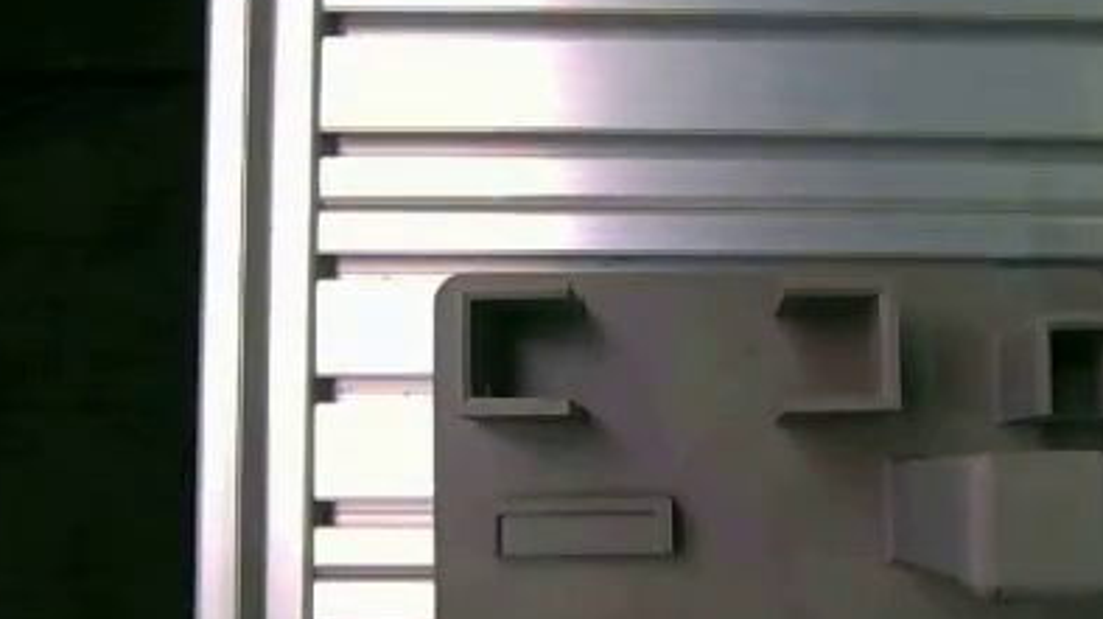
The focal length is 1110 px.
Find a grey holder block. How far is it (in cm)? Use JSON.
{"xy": [1012, 525], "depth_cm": 21.3}
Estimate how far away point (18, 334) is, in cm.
114.4
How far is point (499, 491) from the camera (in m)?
0.348
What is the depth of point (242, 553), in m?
0.353
